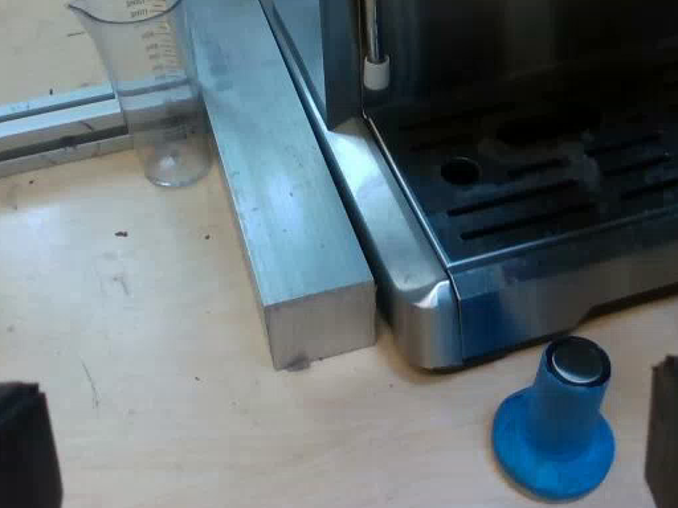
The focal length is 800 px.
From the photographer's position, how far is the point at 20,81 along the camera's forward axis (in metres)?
0.543

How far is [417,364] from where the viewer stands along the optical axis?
0.366m

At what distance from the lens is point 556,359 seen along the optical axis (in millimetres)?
302

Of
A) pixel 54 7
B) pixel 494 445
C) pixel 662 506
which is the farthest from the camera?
pixel 54 7

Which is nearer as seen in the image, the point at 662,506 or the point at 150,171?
the point at 662,506

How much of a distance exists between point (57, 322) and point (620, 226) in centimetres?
27.7

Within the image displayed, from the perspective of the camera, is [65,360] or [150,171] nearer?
[65,360]

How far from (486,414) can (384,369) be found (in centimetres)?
5.1

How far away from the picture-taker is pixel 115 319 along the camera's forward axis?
408 millimetres

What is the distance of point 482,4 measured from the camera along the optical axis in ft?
1.298

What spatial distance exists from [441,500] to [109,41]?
0.265 meters

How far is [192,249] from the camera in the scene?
437mm

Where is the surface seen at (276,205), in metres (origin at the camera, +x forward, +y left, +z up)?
(0.385, 0.030, 0.023)

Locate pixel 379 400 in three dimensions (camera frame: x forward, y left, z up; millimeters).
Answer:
(372, -19, -68)

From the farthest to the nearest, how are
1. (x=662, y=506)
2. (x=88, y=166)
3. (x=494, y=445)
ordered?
(x=88, y=166) > (x=494, y=445) > (x=662, y=506)

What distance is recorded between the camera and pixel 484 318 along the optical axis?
0.353m

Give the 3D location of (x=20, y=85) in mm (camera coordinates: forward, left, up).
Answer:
(540, 213, 113)

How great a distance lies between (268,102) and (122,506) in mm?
219

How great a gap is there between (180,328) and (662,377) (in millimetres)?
314

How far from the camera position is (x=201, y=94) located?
1.460 feet

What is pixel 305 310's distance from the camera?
1.168ft

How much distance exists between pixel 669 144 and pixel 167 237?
264mm

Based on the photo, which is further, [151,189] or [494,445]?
[151,189]
